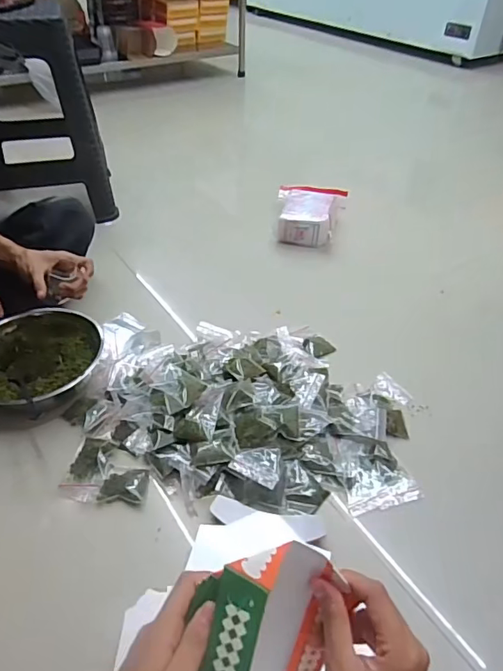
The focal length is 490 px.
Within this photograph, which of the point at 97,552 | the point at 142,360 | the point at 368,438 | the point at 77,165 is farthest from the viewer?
the point at 77,165

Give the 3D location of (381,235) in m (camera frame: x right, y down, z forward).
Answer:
(0.641, -0.493, 2.388)

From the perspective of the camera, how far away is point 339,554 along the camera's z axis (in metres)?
0.648

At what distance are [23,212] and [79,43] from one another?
178.6 centimetres

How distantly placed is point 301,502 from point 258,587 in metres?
0.385

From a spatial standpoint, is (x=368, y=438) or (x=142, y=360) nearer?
(x=368, y=438)

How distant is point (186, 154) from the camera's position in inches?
104.84

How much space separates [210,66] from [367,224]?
1153 millimetres

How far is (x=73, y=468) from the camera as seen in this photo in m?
0.734

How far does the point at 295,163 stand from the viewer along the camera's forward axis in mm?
2419

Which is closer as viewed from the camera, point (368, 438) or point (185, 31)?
point (368, 438)

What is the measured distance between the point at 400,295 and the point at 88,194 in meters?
1.606

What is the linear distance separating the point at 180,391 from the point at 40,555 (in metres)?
0.291

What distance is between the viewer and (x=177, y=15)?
2366 millimetres

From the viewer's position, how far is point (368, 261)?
237.1cm

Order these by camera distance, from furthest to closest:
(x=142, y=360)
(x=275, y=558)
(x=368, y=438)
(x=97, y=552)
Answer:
(x=142, y=360)
(x=368, y=438)
(x=97, y=552)
(x=275, y=558)

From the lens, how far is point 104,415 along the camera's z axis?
0.784 metres

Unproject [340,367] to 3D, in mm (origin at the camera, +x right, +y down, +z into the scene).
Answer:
(443, 157, 2410)

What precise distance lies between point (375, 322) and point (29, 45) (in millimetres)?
1782

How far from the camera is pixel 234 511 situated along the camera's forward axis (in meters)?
0.676

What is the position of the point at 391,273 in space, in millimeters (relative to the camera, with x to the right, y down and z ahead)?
(720, -318, 2498)

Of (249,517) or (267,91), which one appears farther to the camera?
(267,91)

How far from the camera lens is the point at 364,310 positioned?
233.9cm
